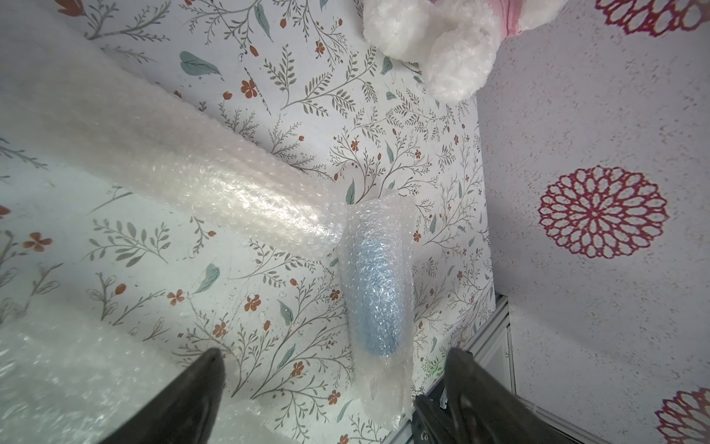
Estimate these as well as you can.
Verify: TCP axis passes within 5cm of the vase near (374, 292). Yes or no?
no
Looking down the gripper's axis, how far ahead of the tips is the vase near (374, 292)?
Roughly 170mm ahead of the tips.
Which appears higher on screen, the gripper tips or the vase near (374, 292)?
In the photo, the vase near (374, 292) appears higher than the gripper tips.
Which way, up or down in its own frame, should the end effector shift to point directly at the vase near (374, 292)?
Go down.
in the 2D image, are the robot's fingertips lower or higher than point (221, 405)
In the 2D image, the robot's fingertips appear higher than point (221, 405).
